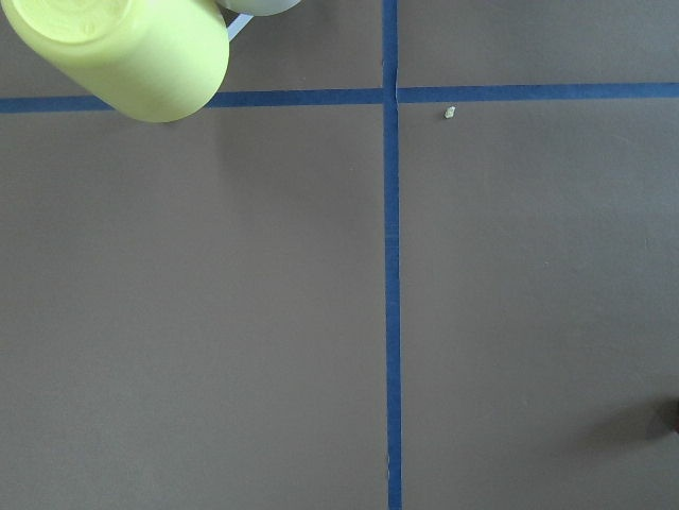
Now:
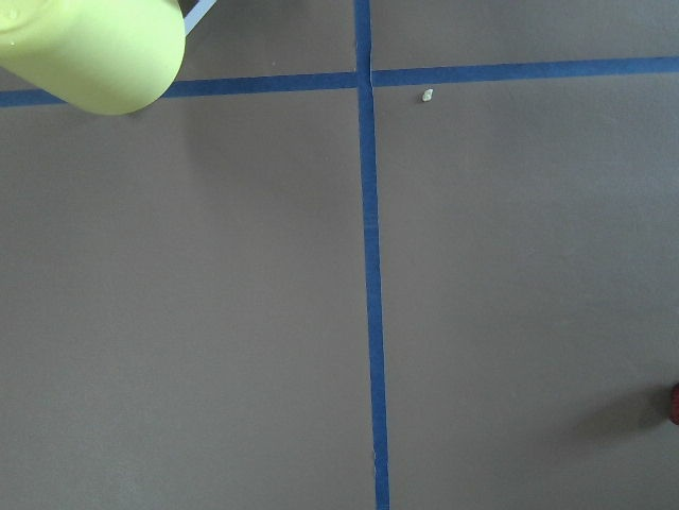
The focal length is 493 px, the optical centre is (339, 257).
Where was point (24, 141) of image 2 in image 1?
[63, 145]
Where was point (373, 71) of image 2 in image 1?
[399, 88]
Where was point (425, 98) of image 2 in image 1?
[448, 115]
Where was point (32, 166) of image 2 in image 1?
[69, 168]
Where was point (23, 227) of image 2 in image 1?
[58, 227]
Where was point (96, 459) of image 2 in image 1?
[116, 455]
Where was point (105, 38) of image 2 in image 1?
[166, 52]
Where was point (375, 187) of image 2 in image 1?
[397, 198]
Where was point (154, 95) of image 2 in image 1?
[198, 105]
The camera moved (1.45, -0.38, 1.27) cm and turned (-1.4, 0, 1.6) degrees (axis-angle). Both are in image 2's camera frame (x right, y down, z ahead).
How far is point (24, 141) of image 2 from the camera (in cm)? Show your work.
Same point in image 1: (63, 145)
Lens distortion: small
Corrected for the turn = (63, 145) rotated by (1.4, 0, -1.6) degrees = (58, 140)
Disparity in x = 58 - 24 = 34 px
Pixels from centre = 58 - 339 = -281 px
Depth = (focal length * move right - pixels from centre * move ahead) / disparity = (493 * 1.45 - (-281) * 1.27) / 34 = (714.85 - (-356.87)) / 34 = 1071.72 / 34 = 31.5 cm
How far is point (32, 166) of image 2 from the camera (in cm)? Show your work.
Same point in image 1: (69, 168)
Lens distortion: small
Corrected for the turn = (69, 168) rotated by (1.4, 0, -1.6) degrees = (65, 163)
Disparity in x = 65 - 32 = 33 px
Pixels from centre = 65 - 339 = -274 px
Depth = (focal length * move right - pixels from centre * move ahead) / disparity = (493 * 1.45 - (-274) * 1.27) / 33 = (714.85 - (-347.98)) / 33 = 1062.83 / 33 = 32.2 cm
